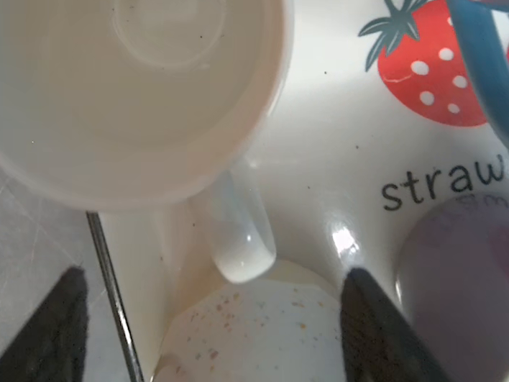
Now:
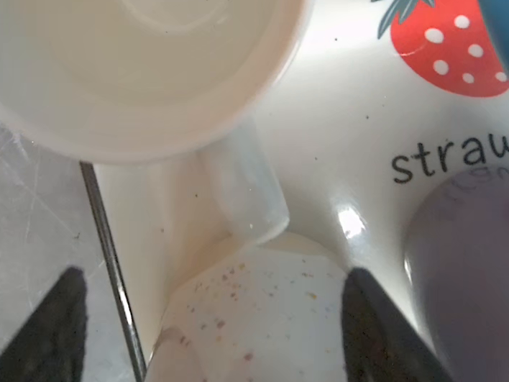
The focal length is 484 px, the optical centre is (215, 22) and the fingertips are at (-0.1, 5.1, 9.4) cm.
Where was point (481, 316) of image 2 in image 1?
[465, 340]
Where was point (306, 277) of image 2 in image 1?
[297, 307]
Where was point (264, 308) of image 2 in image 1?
[255, 338]
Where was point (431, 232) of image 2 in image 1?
[420, 259]
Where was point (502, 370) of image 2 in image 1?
out of view
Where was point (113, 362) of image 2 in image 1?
out of view
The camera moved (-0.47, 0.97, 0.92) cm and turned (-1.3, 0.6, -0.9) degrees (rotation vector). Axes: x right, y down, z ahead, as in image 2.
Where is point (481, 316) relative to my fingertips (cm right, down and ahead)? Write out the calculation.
Same point in image 1: (465, 340)
Lens distortion: small
With the camera's turn undone = (465, 340) rotated by (1.3, -0.6, 0.9) degrees = (450, 327)
Disparity in x = 450 - 481 = -31 px
Pixels from centre = 450 - 215 = 235 px
Depth = (focal length * move right - pixels from centre * move ahead) / disparity = (484 * (-0.47) - 235 * 0.92) / (-31) = (-227.48 - 216.2) / (-31) = -443.68 / (-31) = 14.3 cm
Right of the camera ~ 7.9 cm
Down from the camera ~ 8.1 cm
From the fingertips = (right, down, depth) - fingertips = (7.9, 8.1, 14.3) - (-0.1, 5.1, 9.4) = (8.0, 3.0, 4.9) cm
Would the fingertips close on that exact spot? no
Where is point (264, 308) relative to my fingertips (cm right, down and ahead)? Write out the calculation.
Same point in image 1: (255, 338)
Lens distortion: small
With the camera's turn undone = (255, 338) rotated by (1.3, -0.6, 0.9) degrees = (245, 323)
Disparity in x = 245 - 264 = -19 px
Pixels from centre = 245 - 215 = 30 px
Depth = (focal length * move right - pixels from centre * move ahead) / disparity = (484 * (-0.47) - 30 * 0.92) / (-19) = (-227.48 - 27.6) / (-19) = -255.08 / (-19) = 13.4 cm
Right of the camera ~ 1.3 cm
Down from the camera ~ 7.4 cm
From the fingertips = (right, down, depth) - fingertips = (1.3, 7.4, 13.4) - (-0.1, 5.1, 9.4) = (1.4, 2.3, 4.0) cm
Would the fingertips close on that exact spot? no
